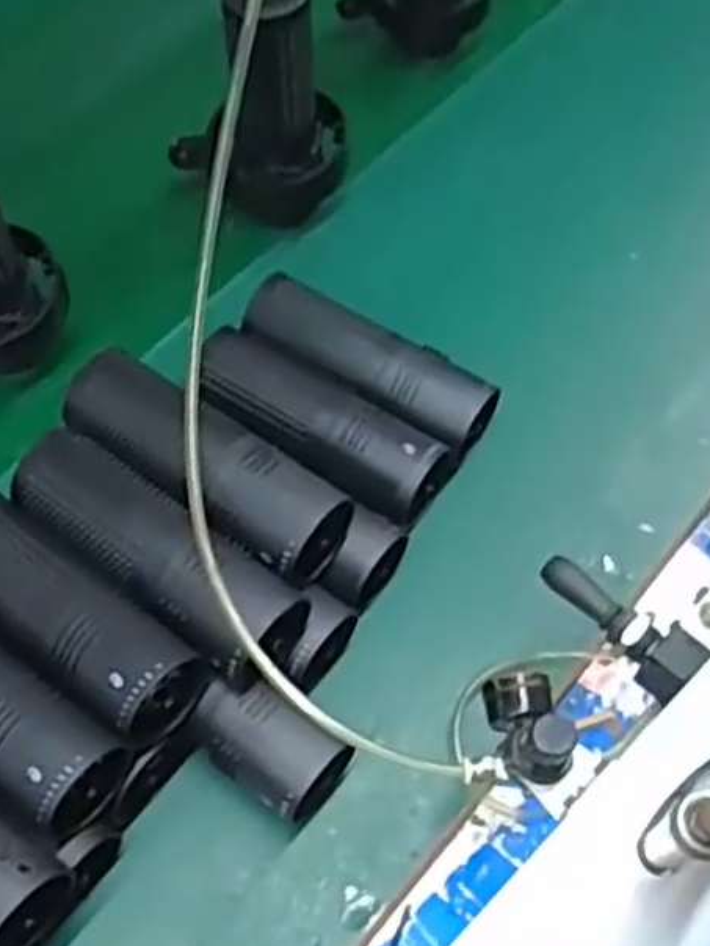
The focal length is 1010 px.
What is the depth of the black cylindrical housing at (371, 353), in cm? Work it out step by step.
Edge pixels: (256, 289), (486, 427)
Physical span ~ 16.8 cm
Apparent span = sqrt((486 - 256)**2 + (427 - 289)**2) = 268 px
Depth = focal length * physical span / apparent span = 1010 * 16.8 / 268 = 63.3 cm
